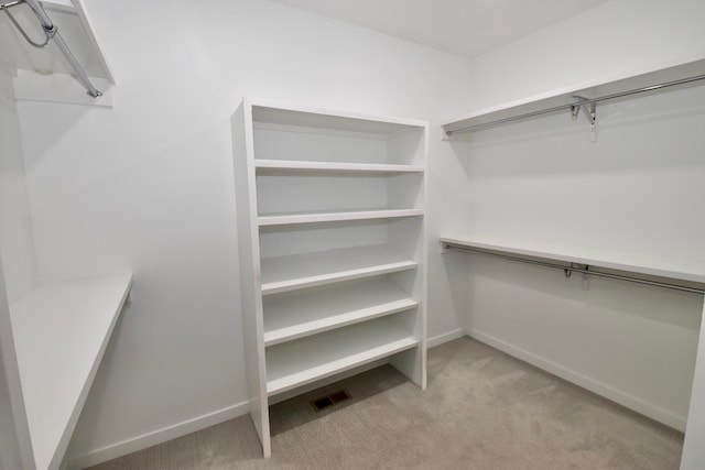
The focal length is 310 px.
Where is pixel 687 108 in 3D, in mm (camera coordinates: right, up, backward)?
(1747, 660, -1633)

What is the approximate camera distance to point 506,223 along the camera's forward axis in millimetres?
2568

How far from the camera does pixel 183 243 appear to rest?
1.72m

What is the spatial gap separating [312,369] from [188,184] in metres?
1.25

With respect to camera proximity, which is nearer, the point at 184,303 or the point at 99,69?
the point at 99,69

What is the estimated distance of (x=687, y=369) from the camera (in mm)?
1718

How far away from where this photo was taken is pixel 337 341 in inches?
83.7

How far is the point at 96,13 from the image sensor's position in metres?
1.46

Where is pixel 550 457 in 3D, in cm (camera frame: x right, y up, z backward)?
(101, -114, -161)

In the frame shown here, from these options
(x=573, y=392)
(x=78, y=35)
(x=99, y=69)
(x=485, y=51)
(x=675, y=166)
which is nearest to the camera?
(x=78, y=35)

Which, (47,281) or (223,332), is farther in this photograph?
(223,332)

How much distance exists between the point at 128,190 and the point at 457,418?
2.23 meters

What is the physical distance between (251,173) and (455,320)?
2.29m

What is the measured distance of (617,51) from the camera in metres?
1.88

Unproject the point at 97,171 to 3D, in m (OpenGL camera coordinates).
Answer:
(-1.23, 0.31, -1.51)

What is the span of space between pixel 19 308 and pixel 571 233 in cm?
291

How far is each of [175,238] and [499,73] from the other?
2.66 metres

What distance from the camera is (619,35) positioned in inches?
73.5

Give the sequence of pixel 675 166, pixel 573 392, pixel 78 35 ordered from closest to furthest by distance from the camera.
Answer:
pixel 78 35 < pixel 675 166 < pixel 573 392

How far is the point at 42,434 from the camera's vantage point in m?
0.54

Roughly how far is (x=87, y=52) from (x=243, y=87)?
28.3 inches

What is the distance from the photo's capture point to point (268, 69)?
1861mm
